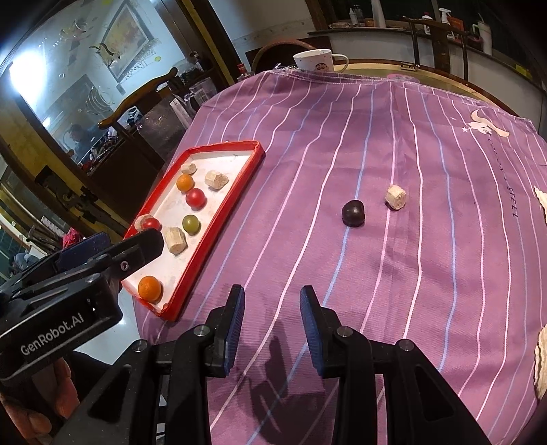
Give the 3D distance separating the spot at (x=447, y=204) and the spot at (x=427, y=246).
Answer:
Around 7.2 cm.
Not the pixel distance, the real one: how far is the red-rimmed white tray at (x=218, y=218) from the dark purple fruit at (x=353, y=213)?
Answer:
Around 16.2 cm.
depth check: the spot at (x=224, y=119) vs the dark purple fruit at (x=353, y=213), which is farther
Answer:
The spot at (x=224, y=119).
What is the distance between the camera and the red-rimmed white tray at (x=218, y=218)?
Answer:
Around 26.2 cm.
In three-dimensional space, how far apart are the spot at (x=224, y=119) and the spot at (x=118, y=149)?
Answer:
Around 92.1 cm.
